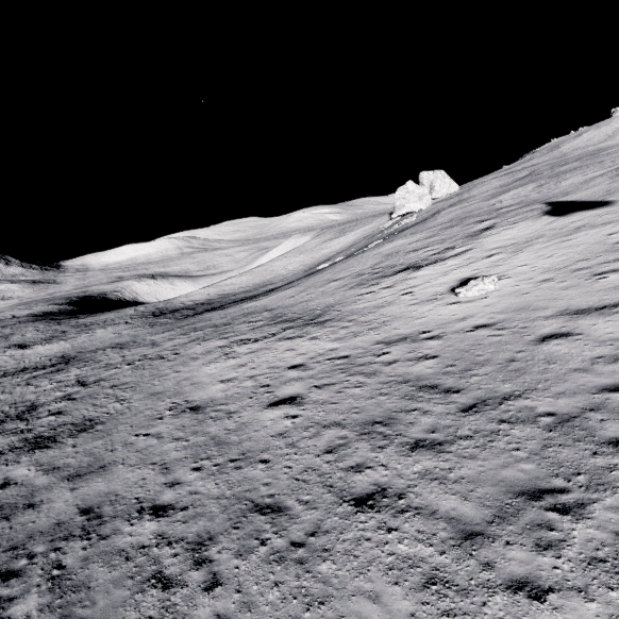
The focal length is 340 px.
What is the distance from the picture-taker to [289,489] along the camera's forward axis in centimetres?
891

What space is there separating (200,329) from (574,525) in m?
30.0

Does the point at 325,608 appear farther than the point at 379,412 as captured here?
No

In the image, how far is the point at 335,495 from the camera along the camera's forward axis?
833cm

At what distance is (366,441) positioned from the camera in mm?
9823

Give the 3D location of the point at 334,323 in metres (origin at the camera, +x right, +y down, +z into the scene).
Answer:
(1.47, 0.87, 20.50)

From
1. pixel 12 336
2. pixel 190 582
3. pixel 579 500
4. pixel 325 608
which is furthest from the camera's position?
pixel 12 336

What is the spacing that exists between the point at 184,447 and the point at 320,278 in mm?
24999

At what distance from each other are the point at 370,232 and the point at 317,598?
65343 millimetres

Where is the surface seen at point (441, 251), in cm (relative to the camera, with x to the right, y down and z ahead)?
(1008, -443, 2632)

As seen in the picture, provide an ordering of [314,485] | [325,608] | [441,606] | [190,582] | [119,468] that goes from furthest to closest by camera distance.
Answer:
[119,468]
[314,485]
[190,582]
[325,608]
[441,606]

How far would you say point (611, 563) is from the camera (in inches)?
217

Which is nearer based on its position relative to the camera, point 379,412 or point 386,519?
point 386,519

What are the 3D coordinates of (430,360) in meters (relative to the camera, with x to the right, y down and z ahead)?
(4.56, 1.92, 13.09)

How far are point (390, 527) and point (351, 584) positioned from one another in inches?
53.6

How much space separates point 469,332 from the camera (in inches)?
554

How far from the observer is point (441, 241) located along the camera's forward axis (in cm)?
2887

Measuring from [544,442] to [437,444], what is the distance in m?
2.31

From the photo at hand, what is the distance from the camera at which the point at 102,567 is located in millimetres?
8021

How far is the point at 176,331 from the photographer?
115 feet

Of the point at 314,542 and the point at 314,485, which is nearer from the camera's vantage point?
the point at 314,542

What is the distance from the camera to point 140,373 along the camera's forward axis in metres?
22.7

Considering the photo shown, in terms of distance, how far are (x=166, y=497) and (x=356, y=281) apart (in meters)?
21.3
